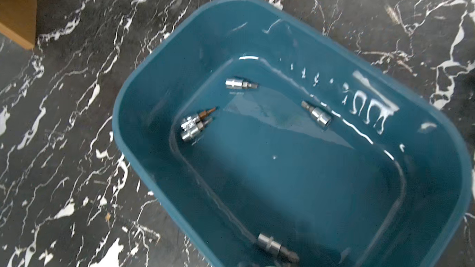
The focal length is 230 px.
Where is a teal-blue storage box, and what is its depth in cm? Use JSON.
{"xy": [150, 85], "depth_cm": 21.1}
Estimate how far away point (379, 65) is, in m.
0.24
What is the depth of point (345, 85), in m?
0.20
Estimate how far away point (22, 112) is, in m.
0.29
